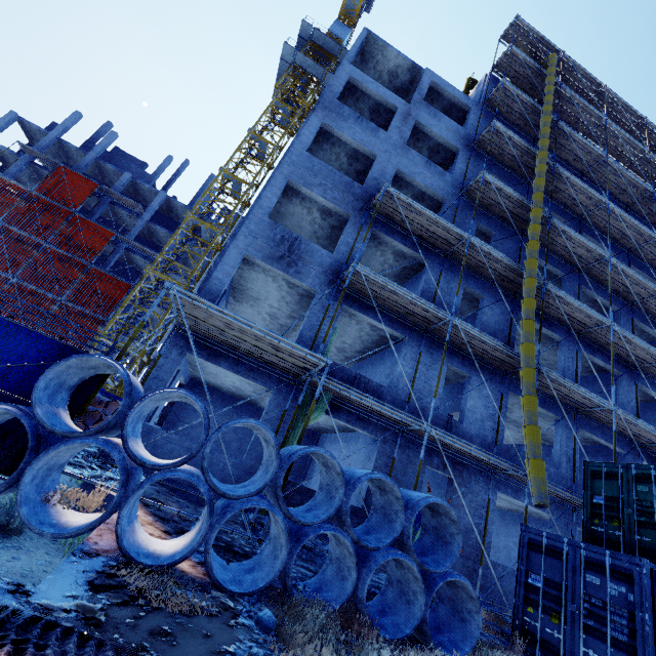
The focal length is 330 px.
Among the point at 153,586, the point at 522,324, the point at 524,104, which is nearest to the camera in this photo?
the point at 153,586

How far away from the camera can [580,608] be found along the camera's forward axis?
6805mm

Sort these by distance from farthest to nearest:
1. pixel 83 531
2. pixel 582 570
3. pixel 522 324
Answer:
pixel 522 324
pixel 582 570
pixel 83 531

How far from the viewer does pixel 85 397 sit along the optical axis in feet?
19.7

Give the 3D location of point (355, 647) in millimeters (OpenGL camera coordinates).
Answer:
(346, -4072, -4184)

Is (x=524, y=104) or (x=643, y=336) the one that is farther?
(x=643, y=336)

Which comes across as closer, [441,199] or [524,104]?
[441,199]

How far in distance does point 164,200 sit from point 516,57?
35.3 metres

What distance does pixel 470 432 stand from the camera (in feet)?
41.0

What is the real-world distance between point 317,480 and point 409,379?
7.37 m

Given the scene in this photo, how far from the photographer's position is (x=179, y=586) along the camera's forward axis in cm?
413

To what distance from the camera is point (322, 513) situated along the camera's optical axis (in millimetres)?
5637

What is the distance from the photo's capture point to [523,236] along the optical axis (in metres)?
17.0

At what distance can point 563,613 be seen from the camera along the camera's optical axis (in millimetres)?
6926

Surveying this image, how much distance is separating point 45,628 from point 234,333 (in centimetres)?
647

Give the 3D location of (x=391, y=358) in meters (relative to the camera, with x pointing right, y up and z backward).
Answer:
(2.78, -1.34, -14.48)

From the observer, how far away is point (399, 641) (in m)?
5.03

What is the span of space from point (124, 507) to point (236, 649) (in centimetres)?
225

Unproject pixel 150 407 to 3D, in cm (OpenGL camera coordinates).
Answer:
(-310, -139, -572)

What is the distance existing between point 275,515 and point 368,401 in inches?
208

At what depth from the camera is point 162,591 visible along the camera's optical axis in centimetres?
391

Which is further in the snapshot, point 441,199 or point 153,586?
point 441,199

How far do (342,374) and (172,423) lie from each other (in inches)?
393
